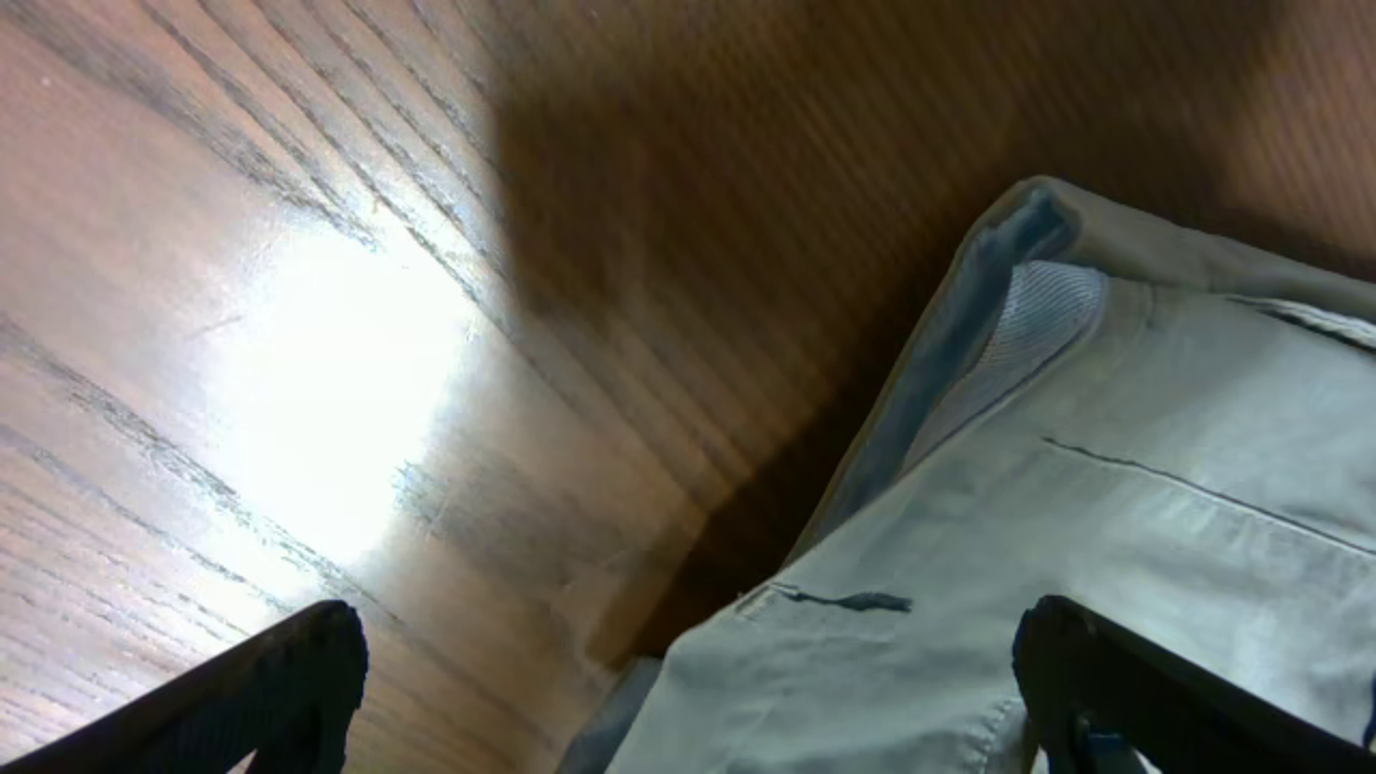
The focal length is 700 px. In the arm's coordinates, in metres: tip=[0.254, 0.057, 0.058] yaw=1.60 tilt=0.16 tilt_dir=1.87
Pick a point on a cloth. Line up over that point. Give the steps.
Cloth: pixel (1134, 476)
Going straight down, the gripper lands at: (641, 408)
Gap right in the image ≈ 0.121 m
Gap up in the image ≈ -0.021 m
Image right, in the arm's axes = (cos(yaw), sin(yaw)) = (cos(1.60), sin(1.60)) = (-0.029, 1.000)
Image up, in the arm's axes = (-sin(yaw), cos(yaw)) = (-1.000, -0.029)
Move = gap right × image right + gap up × image up = 0.121 × (-0.029, 1.000) + (-0.021) × (-1.000, -0.029) = (0.017, 0.122) m
Goal = tip + move = (0.254, 0.057) + (0.017, 0.122) = (0.271, 0.179) m
Distance to move = √(0.017² + 0.122²) = 0.123 m
Lined up already (within 0.02 m)? 0.123 ≥ 0.02, so no
